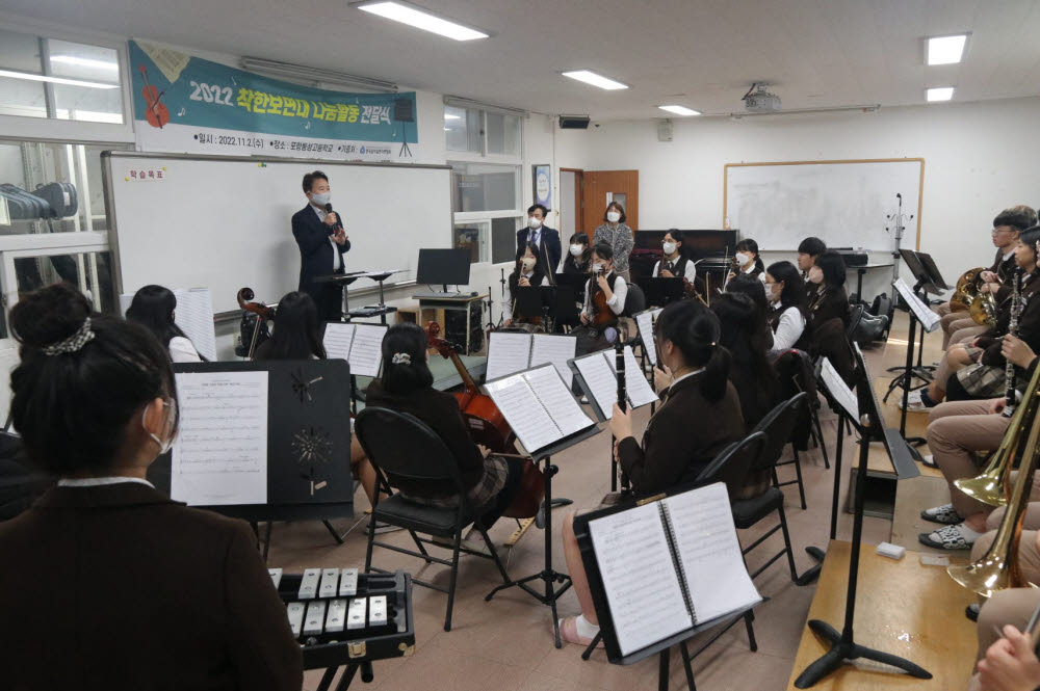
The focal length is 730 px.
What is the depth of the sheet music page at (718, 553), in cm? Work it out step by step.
Endpoints: (688, 490), (729, 615)
Physical size ≈ 30.3 cm
Apparent size = sqrt((729 - 688)^2 + (615 - 490)^2) = 132 px
Depth = focal length * physical size / apparent size = 730 * 30.3 / 132 = 167.6 cm
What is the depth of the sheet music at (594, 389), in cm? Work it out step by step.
Endpoints: (592, 353), (601, 420)
Physical size ≈ 27.5 cm
Apparent size = sqrt((601 - 592)^2 + (420 - 353)^2) = 68 px
Depth = focal length * physical size / apparent size = 730 * 27.5 / 68 = 295.2 cm
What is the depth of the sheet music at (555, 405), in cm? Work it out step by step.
Endpoints: (537, 367), (580, 432)
Physical size ≈ 29.0 cm
Apparent size = sqrt((580 - 537)^2 + (432 - 367)^2) = 78 px
Depth = focal length * physical size / apparent size = 730 * 29.0 / 78 = 271.4 cm
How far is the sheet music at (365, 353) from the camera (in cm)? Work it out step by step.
Endpoints: (371, 324), (362, 376)
Physical size ≈ 27.4 cm
Apparent size = sqrt((371 - 362)^2 + (376 - 324)^2) = 53 px
Depth = focal length * physical size / apparent size = 730 * 27.4 / 53 = 377.4 cm
